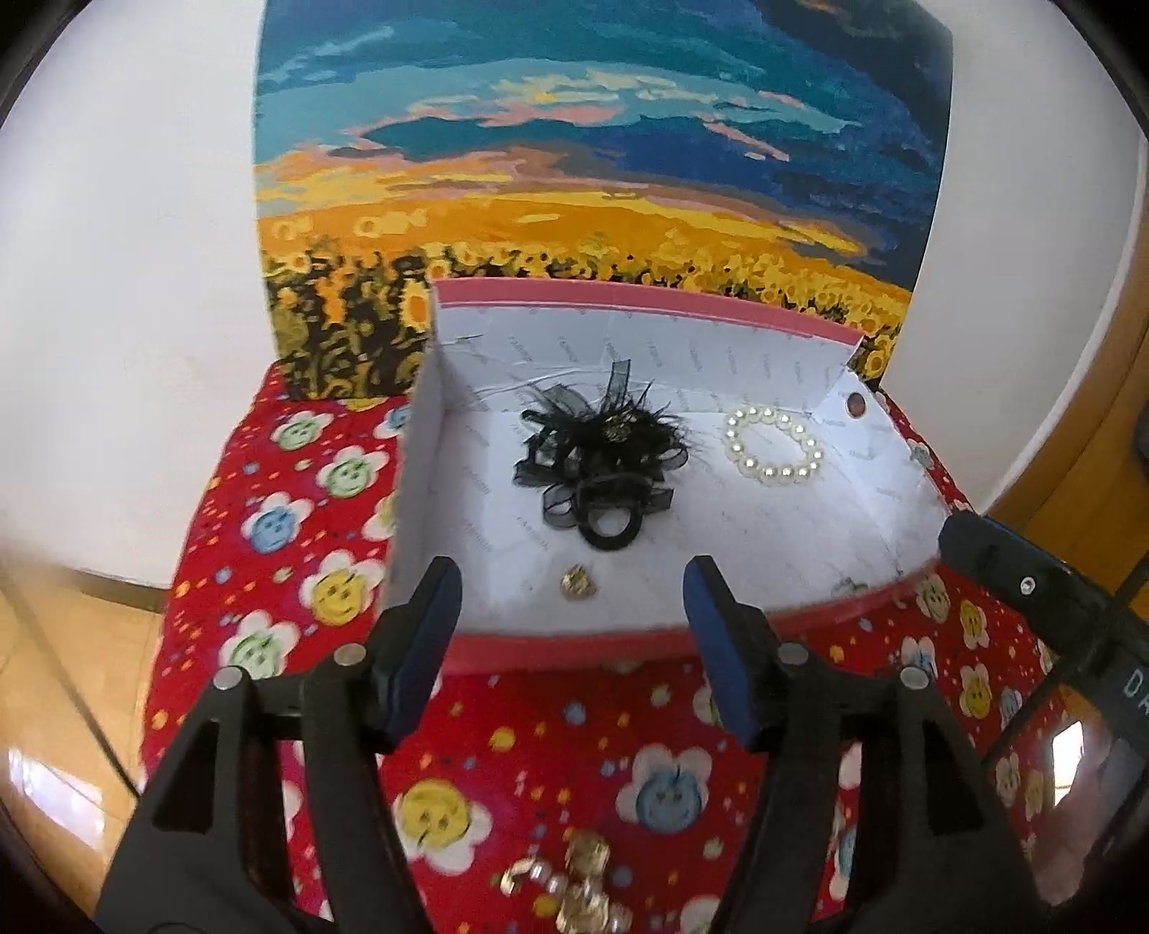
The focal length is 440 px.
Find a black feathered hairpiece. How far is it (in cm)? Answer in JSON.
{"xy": [600, 458], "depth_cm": 20.0}
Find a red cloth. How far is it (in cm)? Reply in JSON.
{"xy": [516, 760], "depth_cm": 13.5}
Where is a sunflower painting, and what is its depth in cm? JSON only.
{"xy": [747, 150], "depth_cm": 20.3}
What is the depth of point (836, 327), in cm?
23.6
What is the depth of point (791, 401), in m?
0.293
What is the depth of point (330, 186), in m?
0.185
